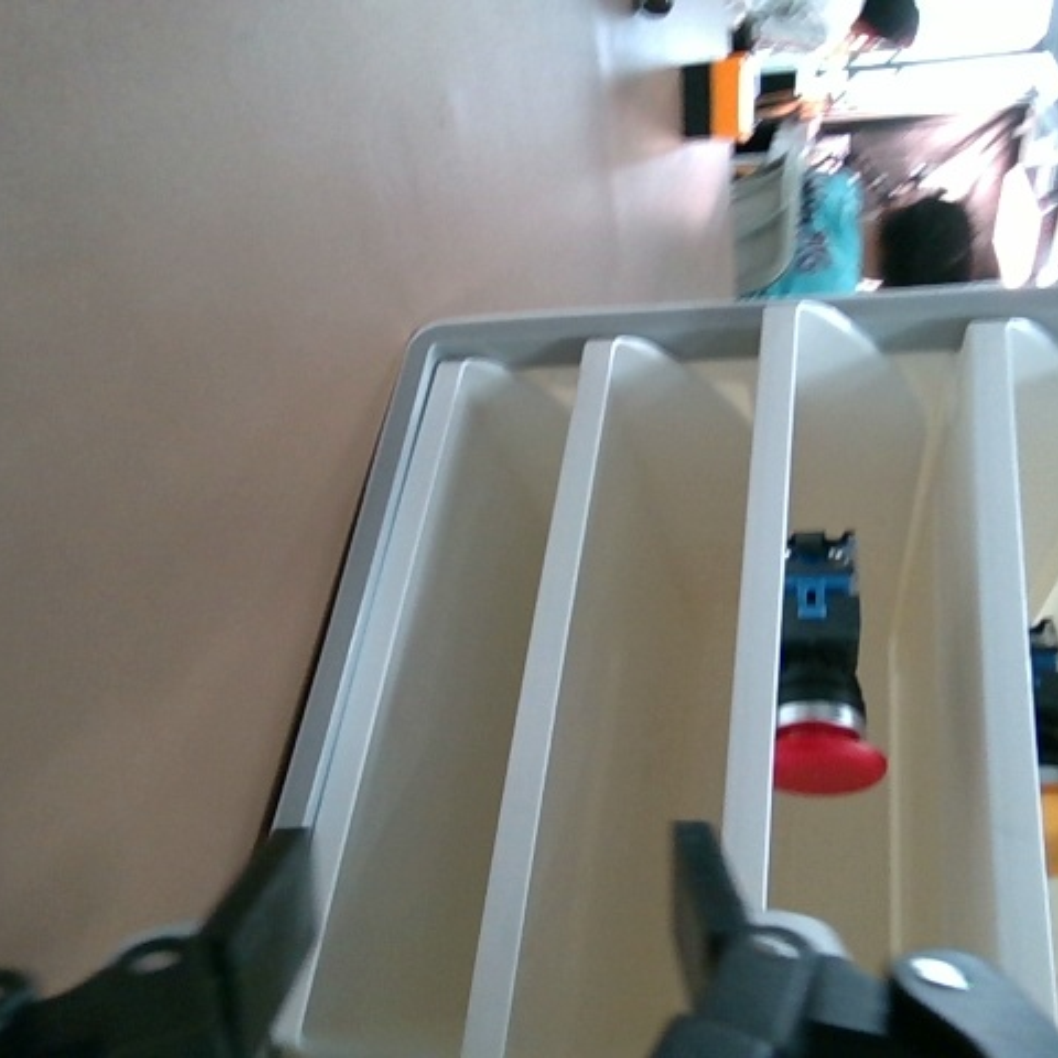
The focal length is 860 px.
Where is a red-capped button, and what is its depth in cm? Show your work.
Position in the image: (823, 759)
Opposite edges: (829, 726), (829, 794)
Size in the image = 794 − 726 = 68 px
Physical size ≈ 2.1 cm
Depth = focal length × physical size ÷ size in the image = 860 × 2.1 ÷ 68 = 26.6 cm
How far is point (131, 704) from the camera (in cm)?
22.4
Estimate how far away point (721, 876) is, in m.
0.133
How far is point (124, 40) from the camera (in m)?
0.211
